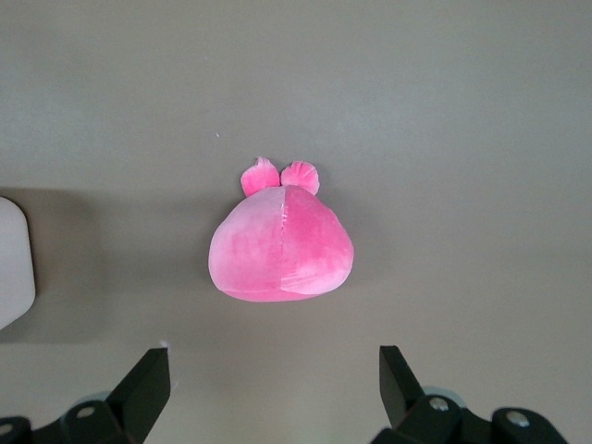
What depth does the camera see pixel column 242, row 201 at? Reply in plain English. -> The depth of pixel column 242, row 201 is 20 inches.
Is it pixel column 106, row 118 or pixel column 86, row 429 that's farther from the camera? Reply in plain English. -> Of pixel column 106, row 118 and pixel column 86, row 429, the more remote from the camera is pixel column 106, row 118.
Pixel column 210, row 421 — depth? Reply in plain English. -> Looking through the camera, pixel column 210, row 421 is about 24 inches away.
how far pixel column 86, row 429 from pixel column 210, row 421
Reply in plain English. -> The segment joining pixel column 86, row 429 and pixel column 210, row 421 has a length of 24 inches.
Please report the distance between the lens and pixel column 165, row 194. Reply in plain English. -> Pixel column 165, row 194 is at a depth of 22 inches.
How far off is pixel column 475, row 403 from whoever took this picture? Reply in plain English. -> Pixel column 475, row 403 appears at a camera distance of 24 inches.
